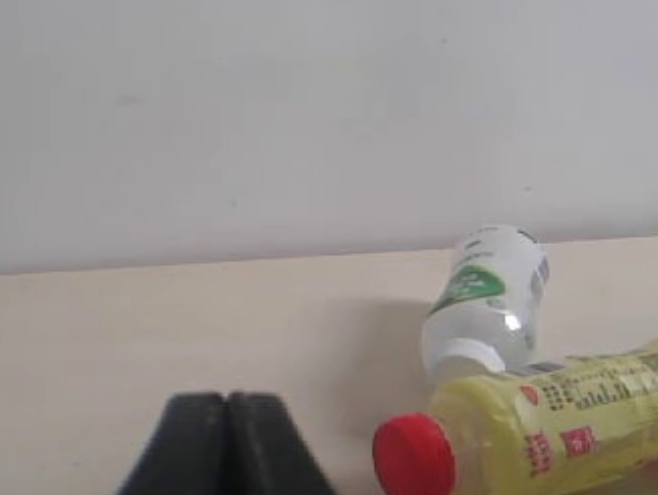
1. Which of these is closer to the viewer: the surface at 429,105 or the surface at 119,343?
surface at 119,343
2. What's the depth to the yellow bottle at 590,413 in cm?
48.7
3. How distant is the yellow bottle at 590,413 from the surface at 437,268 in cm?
28.2
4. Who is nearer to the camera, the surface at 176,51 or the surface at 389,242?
surface at 176,51
